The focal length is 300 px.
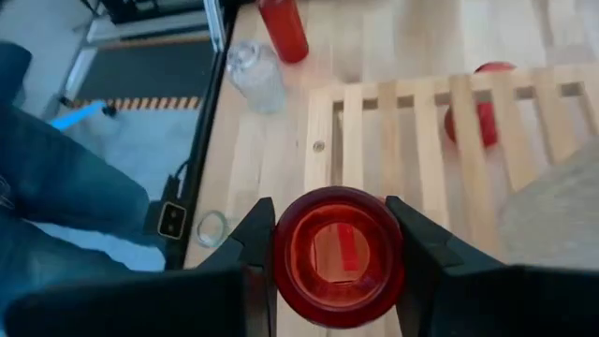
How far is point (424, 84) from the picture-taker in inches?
9.70

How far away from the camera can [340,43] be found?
49.7cm

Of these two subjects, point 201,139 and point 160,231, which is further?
point 201,139

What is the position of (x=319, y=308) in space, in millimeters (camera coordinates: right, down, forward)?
(6, 39, 83)

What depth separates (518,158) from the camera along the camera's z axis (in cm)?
20.8

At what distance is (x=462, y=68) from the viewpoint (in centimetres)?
42.7

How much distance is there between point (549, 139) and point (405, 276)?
0.649ft

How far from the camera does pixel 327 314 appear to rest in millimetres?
83

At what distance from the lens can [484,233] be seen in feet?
0.64

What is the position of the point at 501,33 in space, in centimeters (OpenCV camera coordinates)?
(29.2, -19.3, 43.3)

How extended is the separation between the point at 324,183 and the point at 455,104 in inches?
4.67

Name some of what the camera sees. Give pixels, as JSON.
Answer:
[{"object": "red vase", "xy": [339, 255]}]

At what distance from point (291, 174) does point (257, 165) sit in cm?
5.6

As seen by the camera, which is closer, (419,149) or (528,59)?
(419,149)

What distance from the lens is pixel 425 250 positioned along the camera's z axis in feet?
0.23

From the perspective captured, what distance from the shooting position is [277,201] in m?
0.42

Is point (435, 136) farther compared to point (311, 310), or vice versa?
point (435, 136)

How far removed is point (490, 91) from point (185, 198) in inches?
15.34
